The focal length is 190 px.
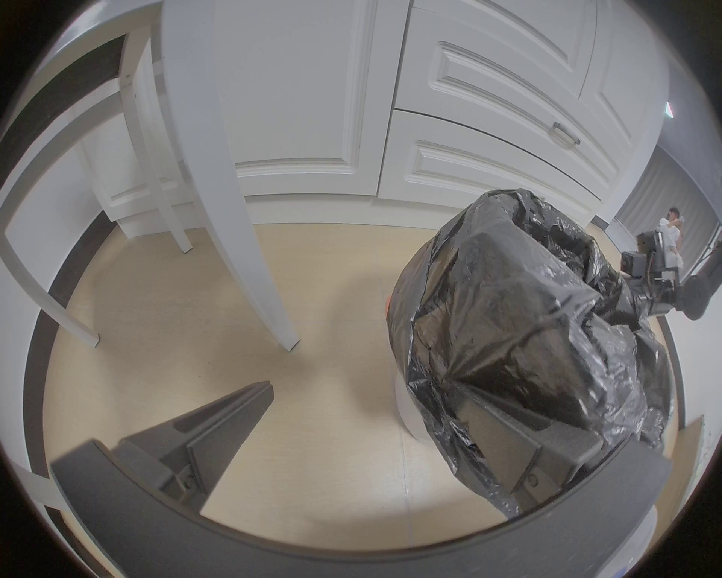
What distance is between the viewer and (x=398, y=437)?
22.2 centimetres

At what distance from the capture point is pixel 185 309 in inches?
11.39

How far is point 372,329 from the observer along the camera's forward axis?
1.028 feet

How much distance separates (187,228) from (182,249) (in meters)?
0.11

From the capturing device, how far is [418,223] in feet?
1.55

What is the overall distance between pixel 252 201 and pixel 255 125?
168 millimetres

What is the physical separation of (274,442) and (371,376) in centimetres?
16.3

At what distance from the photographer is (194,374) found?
230 mm

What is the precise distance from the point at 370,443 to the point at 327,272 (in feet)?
0.96

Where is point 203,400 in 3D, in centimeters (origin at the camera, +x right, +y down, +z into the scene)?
(-22.7, 16.1, 21.2)

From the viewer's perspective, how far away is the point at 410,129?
11.01 inches

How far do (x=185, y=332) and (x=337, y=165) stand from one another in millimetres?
416

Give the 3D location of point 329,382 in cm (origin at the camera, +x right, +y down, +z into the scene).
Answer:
(-4.3, 13.1, 25.8)

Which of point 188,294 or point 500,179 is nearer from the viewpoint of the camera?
point 188,294

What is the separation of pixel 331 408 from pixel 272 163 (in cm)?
43.2

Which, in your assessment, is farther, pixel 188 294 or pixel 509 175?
pixel 509 175

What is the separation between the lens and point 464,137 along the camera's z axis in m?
0.28

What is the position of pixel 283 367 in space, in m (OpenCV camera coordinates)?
(-0.110, 0.114, 0.261)

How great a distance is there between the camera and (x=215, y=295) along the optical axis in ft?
1.03

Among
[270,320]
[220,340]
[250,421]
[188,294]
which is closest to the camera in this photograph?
[250,421]

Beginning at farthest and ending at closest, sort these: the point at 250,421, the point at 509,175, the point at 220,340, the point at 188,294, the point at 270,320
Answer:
the point at 509,175 → the point at 188,294 → the point at 220,340 → the point at 270,320 → the point at 250,421

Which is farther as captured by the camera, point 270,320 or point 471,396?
point 270,320

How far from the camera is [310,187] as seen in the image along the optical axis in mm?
370
